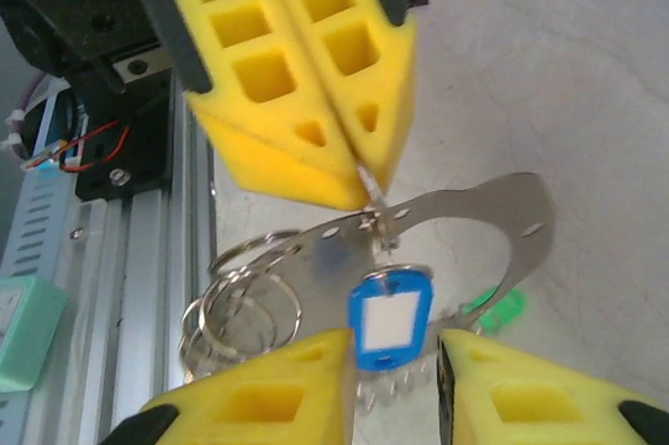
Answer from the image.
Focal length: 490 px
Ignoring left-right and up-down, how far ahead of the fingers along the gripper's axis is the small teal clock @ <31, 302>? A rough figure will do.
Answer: 15 centimetres
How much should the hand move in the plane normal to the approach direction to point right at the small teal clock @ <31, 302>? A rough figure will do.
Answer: Left: 21 centimetres, then down: 12 centimetres
